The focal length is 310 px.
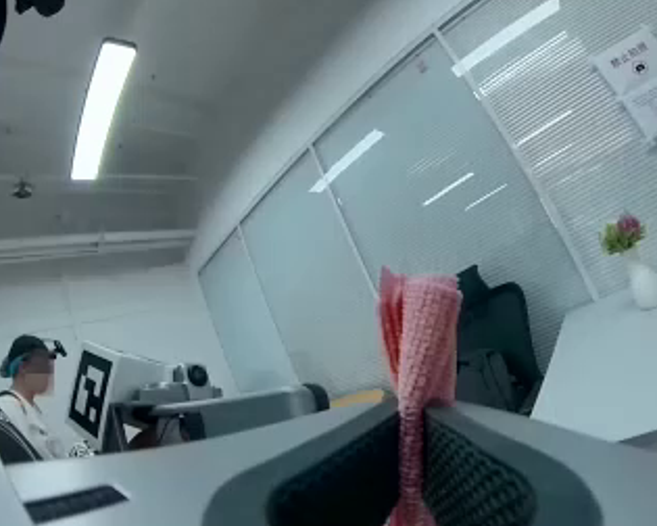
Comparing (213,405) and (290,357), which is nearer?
(213,405)

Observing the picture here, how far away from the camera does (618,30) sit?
0.841 meters

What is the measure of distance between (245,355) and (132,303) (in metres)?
1.358

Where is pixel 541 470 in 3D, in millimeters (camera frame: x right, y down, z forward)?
(46, 50, 55)

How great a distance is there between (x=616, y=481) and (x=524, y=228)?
1.553m

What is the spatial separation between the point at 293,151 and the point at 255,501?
2.503 meters

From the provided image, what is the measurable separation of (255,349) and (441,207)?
2.209 m

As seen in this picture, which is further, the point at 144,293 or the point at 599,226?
the point at 144,293

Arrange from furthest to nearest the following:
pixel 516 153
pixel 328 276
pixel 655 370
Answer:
pixel 328 276 > pixel 516 153 > pixel 655 370

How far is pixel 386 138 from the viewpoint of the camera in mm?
1803

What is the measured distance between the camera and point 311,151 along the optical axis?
7.332 feet

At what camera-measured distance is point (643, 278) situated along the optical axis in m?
0.652

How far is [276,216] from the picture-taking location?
2587 mm

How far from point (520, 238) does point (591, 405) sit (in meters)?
1.036

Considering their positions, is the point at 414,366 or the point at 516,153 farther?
the point at 516,153

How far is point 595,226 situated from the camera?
107.0 centimetres

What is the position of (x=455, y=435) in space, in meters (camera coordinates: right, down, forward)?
(0.035, 0.052, 0.082)

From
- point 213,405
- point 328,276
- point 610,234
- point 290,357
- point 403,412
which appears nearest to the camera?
point 403,412

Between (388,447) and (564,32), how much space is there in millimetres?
1864

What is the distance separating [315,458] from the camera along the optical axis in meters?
0.076

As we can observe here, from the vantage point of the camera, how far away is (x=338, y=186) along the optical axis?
6.894 ft

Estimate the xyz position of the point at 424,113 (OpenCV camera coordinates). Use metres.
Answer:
(0.513, -0.851, 1.613)

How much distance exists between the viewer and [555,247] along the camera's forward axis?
47.77 inches
